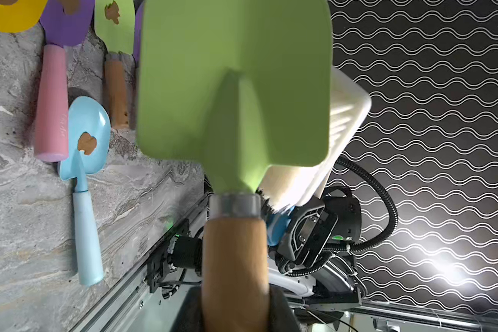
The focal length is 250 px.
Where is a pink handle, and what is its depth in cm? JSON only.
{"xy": [52, 104], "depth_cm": 22.8}
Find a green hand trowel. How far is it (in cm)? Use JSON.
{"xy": [237, 51], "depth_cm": 9.8}
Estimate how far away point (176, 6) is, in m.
0.09
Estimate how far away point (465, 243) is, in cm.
71.7
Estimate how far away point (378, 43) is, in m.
0.71
